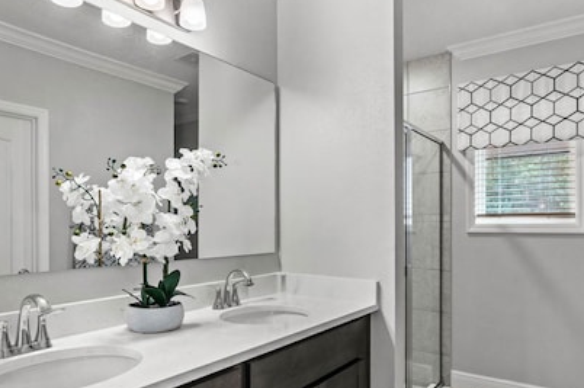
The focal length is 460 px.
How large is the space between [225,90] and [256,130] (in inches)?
10.0

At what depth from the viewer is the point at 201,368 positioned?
3.75ft

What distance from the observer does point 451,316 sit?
3348 mm

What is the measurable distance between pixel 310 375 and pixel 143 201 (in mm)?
842

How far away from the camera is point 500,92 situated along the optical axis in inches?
127

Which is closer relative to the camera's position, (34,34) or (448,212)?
(34,34)

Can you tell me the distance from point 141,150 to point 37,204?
17.4 inches

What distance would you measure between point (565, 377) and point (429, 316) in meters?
0.89

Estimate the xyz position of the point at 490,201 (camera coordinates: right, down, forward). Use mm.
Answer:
(1378, 57, 3268)

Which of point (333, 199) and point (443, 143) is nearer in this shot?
point (333, 199)

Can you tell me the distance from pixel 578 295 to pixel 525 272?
324 mm

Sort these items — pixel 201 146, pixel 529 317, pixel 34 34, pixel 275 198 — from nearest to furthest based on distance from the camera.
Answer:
pixel 34 34 < pixel 201 146 < pixel 275 198 < pixel 529 317

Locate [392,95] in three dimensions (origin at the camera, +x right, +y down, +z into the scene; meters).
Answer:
(0.44, -0.43, 2.06)

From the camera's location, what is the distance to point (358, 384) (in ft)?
6.27

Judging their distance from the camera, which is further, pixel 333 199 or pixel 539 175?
pixel 539 175

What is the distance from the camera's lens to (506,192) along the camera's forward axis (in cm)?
322

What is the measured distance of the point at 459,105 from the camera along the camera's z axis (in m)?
3.39

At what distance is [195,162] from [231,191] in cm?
44

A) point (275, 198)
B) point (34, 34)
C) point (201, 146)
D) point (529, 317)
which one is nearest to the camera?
point (34, 34)

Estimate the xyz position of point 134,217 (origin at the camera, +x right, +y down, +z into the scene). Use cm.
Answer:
(-52, 8, 150)

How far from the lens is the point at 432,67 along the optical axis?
354 cm

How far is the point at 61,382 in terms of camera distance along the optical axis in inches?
49.4

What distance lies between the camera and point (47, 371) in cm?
123
